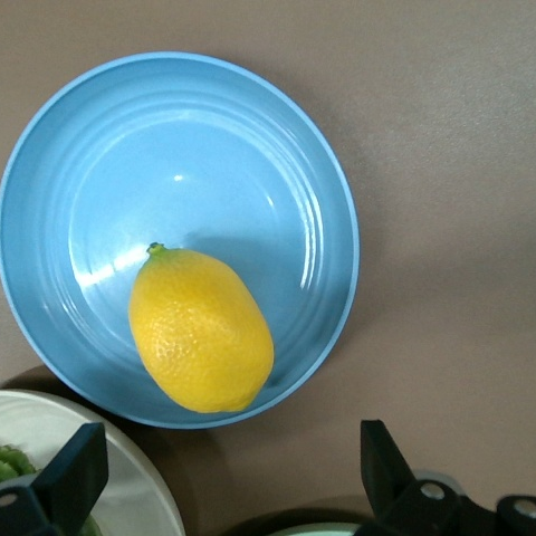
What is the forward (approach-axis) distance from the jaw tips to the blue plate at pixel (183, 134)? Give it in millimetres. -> I'd say 84 millimetres.
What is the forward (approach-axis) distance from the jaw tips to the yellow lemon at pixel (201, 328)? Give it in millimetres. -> I'd say 30 millimetres.
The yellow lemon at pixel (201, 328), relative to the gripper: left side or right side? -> left
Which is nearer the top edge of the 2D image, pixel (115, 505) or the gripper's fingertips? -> The gripper's fingertips are closer to the top edge than pixel (115, 505).
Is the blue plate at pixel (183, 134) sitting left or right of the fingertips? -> Left.
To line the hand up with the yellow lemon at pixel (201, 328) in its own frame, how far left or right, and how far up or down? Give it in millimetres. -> Move the gripper 16 millimetres left and 30 millimetres up.
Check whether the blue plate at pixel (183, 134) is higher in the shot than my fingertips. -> Yes.
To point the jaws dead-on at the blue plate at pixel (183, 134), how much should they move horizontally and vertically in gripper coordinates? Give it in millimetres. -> To center the blue plate at pixel (183, 134) on the tool axis, the gripper moves 31 millimetres left and 124 millimetres up.
